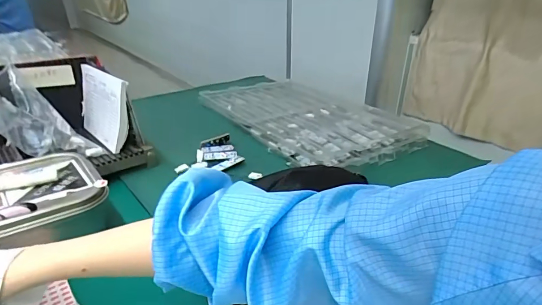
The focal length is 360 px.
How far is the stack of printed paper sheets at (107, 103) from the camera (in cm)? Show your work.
Edge pixels: (108, 73), (111, 153)
Physical size ≈ 15.5 cm
Size in pixels = √((111 - 108)² + (153 - 73)²) = 80 px
Depth = focal length × physical size / size in pixels = 360 × 15.5 / 80 = 69.8 cm
